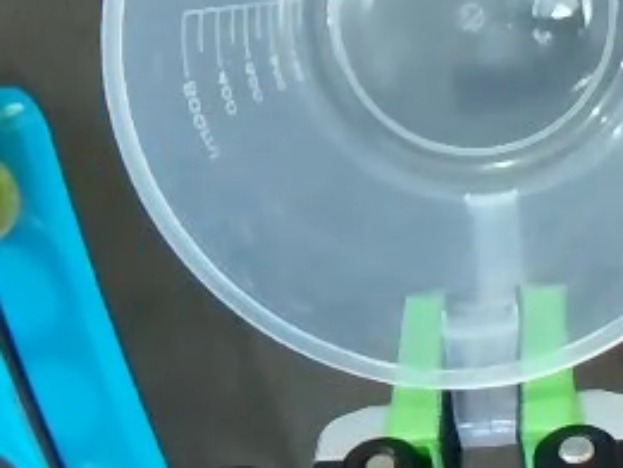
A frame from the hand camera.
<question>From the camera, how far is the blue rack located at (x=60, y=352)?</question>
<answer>25 centimeters.</answer>
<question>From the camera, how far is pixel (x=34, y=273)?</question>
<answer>25 centimeters.</answer>
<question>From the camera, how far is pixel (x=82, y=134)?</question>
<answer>26 centimeters.</answer>
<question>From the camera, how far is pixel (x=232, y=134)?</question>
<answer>14 centimeters.</answer>
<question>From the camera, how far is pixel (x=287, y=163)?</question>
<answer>15 centimeters.</answer>
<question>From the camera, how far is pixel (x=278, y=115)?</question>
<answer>16 centimeters.</answer>
